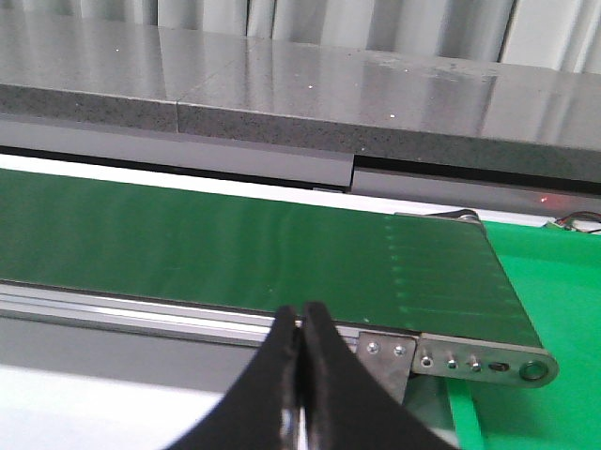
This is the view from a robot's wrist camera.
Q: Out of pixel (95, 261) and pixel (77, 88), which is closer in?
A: pixel (95, 261)
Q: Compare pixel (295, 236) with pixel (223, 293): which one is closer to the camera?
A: pixel (223, 293)
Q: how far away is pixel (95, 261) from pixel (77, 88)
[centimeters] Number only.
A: 33.9
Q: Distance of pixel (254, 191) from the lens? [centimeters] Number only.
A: 56.9
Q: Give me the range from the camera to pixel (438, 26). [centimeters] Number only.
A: 105.6
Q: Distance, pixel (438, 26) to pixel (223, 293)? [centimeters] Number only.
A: 97.5
